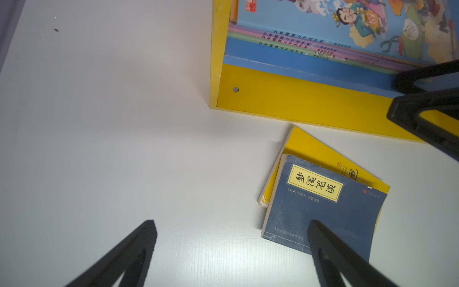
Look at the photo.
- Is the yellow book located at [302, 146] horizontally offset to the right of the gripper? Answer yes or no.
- yes
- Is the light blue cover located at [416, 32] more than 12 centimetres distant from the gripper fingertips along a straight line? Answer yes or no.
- yes
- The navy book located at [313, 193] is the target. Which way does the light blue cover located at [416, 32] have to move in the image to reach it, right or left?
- left
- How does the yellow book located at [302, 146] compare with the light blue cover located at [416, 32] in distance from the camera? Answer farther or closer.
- farther
